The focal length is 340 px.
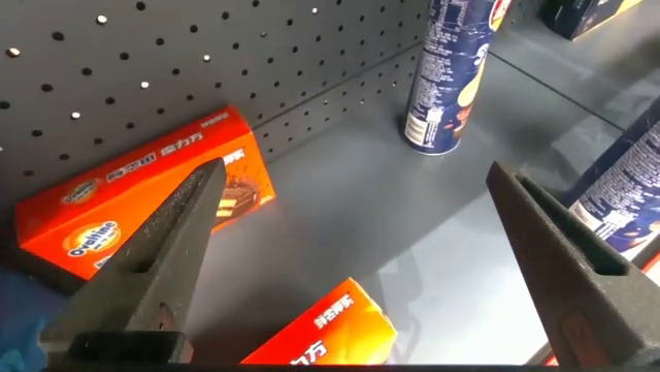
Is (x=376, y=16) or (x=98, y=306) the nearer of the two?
(x=98, y=306)

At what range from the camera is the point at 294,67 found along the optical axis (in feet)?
1.007

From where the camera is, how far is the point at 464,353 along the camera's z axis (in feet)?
0.844

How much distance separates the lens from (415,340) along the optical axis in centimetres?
26.4

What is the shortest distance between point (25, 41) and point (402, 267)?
0.299 metres

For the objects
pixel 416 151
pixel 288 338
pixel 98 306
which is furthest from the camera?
pixel 416 151

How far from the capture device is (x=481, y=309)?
0.901 feet

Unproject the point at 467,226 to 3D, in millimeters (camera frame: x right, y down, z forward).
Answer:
(127, 34, 317)

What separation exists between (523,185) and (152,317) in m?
0.111

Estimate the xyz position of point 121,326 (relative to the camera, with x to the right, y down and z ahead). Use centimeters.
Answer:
(-4.0, 2.6, 6.3)

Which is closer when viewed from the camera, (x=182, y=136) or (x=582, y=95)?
(x=182, y=136)

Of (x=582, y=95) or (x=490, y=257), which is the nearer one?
(x=490, y=257)

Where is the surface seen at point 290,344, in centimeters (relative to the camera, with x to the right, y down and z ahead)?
(-2.1, 7.9, 17.3)

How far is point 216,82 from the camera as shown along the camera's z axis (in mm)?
272

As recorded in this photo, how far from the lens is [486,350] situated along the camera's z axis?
25.7 centimetres

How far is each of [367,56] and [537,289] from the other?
307 mm

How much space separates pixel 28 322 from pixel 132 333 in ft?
0.770

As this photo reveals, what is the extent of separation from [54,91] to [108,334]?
0.711 ft

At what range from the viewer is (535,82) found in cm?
42.7

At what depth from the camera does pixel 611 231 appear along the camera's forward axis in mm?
269

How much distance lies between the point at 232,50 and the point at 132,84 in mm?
77

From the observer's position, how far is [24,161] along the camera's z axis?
0.226 metres

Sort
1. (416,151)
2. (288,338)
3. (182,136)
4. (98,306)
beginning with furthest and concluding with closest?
(416,151) → (182,136) → (288,338) → (98,306)
